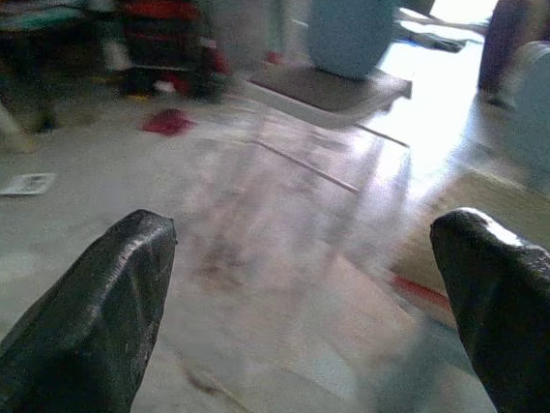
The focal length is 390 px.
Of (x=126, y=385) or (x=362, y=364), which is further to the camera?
(x=362, y=364)

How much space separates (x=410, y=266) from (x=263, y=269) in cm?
54.1

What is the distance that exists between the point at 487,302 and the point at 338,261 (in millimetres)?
1051

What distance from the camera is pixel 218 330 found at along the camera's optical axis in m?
0.94

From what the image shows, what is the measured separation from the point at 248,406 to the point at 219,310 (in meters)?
0.24

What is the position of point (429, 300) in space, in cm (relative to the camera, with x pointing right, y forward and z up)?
(22.4, 56.6, -13.6)

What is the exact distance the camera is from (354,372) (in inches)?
34.52

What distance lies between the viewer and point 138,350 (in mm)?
76

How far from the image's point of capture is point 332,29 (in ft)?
3.44

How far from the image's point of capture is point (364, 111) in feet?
3.12

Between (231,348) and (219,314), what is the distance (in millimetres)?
95

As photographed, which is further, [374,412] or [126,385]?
[374,412]

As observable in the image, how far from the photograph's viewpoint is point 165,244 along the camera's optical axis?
0.09 metres

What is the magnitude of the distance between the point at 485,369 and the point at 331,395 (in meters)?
0.85

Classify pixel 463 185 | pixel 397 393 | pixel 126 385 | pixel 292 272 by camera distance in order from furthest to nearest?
1. pixel 292 272
2. pixel 397 393
3. pixel 463 185
4. pixel 126 385

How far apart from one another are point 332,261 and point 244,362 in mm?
375

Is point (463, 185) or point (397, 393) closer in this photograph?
point (463, 185)

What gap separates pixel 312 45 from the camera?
3.649 ft

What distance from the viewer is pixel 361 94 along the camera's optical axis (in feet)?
3.34

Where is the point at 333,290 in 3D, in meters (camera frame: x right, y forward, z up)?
(0.156, 1.034, -0.222)

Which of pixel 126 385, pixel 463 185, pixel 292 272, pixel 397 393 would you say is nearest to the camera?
pixel 126 385

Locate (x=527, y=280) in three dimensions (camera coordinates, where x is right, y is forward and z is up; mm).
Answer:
(44, 67, -13)

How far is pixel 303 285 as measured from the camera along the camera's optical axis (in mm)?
1043
